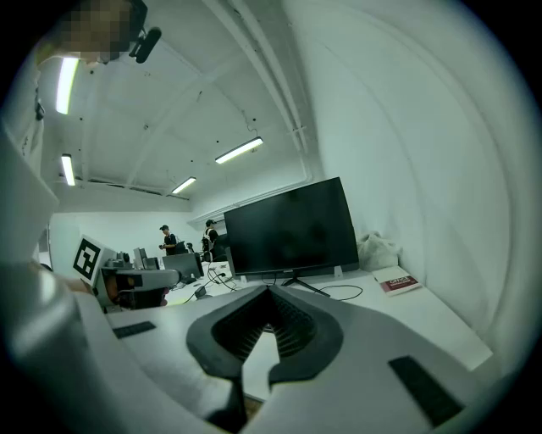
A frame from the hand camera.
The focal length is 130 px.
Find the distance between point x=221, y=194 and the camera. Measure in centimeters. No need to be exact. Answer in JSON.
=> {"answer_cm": 394}
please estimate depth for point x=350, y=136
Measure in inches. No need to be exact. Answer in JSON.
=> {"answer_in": 29}
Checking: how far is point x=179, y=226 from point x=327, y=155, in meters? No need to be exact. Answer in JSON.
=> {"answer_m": 5.01}
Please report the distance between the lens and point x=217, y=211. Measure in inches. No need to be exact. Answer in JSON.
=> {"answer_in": 157}
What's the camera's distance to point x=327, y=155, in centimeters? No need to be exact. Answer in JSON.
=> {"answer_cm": 195}
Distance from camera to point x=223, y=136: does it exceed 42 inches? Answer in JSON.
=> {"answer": true}
